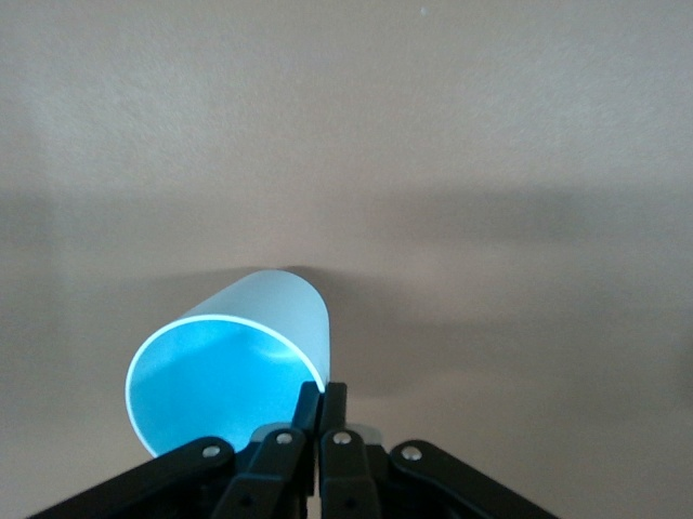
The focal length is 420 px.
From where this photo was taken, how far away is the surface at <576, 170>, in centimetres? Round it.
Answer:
23 centimetres.
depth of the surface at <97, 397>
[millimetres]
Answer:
261 millimetres.
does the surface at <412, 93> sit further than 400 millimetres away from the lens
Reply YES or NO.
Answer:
NO.
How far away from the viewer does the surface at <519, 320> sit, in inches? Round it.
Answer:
10 inches.
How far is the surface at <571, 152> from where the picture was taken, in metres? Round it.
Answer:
0.23 metres.
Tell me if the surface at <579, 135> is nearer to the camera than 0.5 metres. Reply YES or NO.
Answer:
YES.
